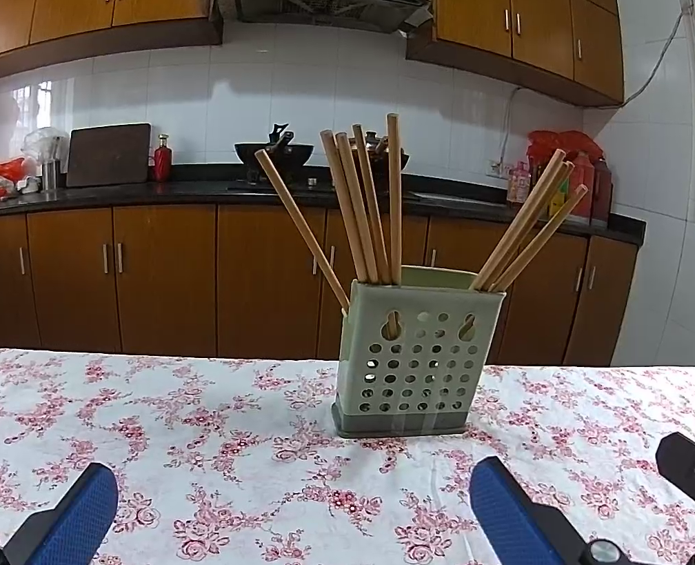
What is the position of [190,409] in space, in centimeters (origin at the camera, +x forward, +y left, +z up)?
(36.7, 14.6, -11.7)

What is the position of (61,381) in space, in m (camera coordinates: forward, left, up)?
(0.377, 0.309, -0.100)

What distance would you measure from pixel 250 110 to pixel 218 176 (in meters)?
0.353

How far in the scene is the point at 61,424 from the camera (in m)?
0.308

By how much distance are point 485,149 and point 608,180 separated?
68.4cm

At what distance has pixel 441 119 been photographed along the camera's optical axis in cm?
203.0

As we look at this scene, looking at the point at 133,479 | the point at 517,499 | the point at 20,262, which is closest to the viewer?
the point at 517,499

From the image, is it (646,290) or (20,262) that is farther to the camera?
(646,290)

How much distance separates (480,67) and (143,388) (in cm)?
210.8

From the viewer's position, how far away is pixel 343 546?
23.9 cm

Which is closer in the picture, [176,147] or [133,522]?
[133,522]

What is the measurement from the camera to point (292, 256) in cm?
150.0

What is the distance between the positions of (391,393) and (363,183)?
7.25 inches

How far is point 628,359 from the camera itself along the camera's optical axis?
5.910 ft

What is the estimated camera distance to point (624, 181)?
1.864 meters

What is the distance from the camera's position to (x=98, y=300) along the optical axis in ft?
4.583

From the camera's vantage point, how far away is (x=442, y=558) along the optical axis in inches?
9.20

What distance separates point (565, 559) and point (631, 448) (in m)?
0.435

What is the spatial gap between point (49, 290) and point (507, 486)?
1.716 meters

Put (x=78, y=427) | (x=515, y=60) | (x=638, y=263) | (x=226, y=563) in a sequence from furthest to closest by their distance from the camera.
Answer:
(x=638, y=263) → (x=515, y=60) → (x=78, y=427) → (x=226, y=563)

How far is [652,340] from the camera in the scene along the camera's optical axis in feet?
5.428

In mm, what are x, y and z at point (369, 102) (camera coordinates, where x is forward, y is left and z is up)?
(1950, -124, 881)

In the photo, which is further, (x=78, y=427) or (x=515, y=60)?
(x=515, y=60)
